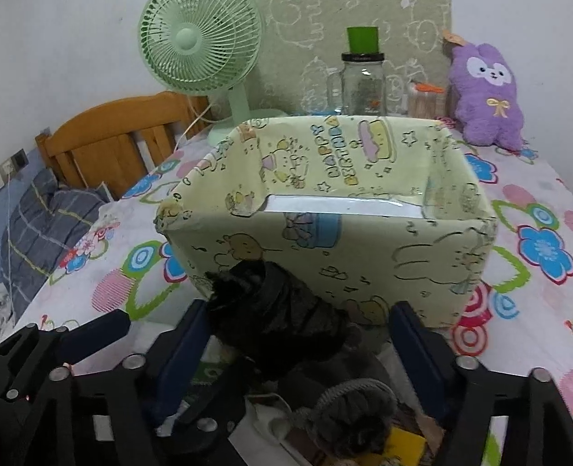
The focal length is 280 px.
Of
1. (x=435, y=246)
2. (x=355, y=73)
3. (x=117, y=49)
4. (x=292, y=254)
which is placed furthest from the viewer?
(x=117, y=49)

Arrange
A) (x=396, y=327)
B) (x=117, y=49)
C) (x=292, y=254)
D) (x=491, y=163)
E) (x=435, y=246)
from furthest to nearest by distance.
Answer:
(x=117, y=49)
(x=491, y=163)
(x=292, y=254)
(x=435, y=246)
(x=396, y=327)

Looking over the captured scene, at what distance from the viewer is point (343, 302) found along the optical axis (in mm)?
169

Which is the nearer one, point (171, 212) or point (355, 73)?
point (171, 212)

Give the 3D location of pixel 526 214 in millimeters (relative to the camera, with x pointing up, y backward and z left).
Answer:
(21, -239, -276)

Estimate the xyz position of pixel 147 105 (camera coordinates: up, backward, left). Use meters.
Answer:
(0.340, -0.637, 0.376)

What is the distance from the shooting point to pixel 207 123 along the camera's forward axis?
0.637 meters

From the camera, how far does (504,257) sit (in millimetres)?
204

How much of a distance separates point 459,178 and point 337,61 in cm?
46.6

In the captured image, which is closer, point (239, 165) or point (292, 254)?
point (292, 254)

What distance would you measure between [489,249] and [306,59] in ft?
1.790

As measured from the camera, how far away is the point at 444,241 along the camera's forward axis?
0.389ft

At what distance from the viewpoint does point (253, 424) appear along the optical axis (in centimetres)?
10.9

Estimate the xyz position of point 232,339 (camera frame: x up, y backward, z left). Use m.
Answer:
(-0.046, -0.115, 0.024)

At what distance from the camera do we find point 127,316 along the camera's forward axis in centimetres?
15.8

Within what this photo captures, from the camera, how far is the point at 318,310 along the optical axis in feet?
0.441

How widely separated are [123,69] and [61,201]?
53.3cm

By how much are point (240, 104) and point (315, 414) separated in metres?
0.516

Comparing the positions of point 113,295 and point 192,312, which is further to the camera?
point 113,295

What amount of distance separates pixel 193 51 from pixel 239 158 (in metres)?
0.239

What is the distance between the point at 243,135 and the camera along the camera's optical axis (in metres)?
0.256

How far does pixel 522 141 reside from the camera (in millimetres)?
351

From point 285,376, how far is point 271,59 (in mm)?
600
